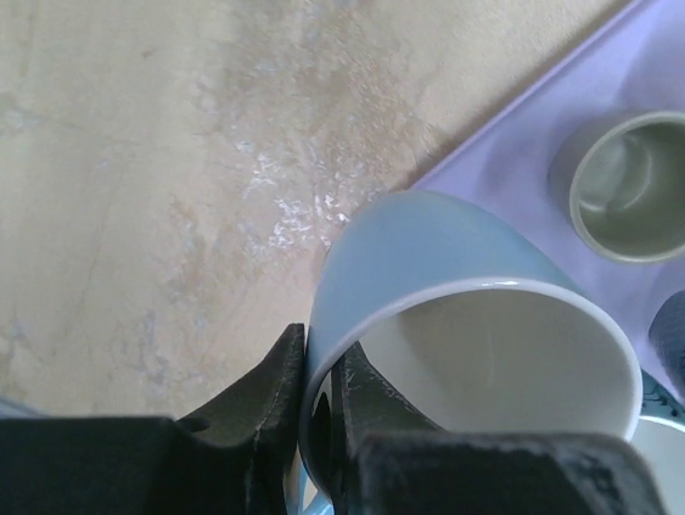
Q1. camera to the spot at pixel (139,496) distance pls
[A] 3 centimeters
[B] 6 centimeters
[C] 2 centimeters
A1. A

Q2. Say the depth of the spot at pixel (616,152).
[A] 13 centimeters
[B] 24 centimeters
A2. B

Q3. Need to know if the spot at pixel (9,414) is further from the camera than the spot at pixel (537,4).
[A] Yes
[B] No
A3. A

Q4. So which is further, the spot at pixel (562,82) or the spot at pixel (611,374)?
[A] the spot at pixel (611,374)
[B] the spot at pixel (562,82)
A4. B

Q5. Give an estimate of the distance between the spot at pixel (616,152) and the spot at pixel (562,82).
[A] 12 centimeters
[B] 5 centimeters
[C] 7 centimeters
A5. B

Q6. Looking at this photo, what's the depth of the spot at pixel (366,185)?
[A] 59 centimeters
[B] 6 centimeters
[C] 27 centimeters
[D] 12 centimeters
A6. C

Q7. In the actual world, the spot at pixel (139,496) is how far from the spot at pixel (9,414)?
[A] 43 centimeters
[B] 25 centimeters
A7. A

